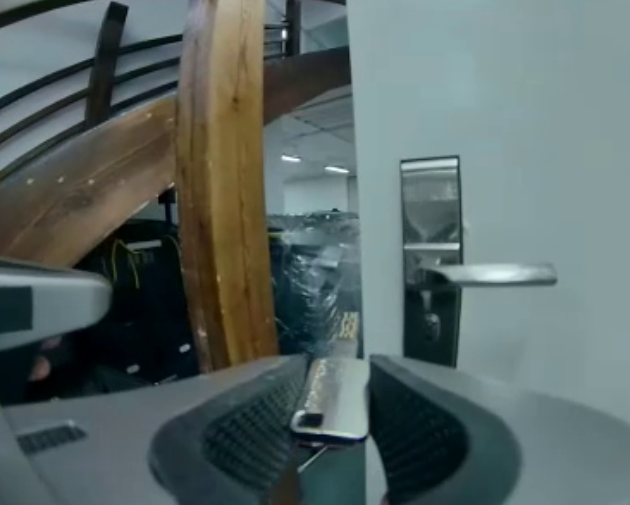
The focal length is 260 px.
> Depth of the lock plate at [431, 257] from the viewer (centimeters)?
27.9 centimeters
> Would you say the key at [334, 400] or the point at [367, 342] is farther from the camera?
the point at [367, 342]
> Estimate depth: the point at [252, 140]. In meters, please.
0.542 meters
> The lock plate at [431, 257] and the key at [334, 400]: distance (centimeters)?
22.5 centimeters
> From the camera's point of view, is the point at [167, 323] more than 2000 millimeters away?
no
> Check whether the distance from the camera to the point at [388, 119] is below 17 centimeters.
no
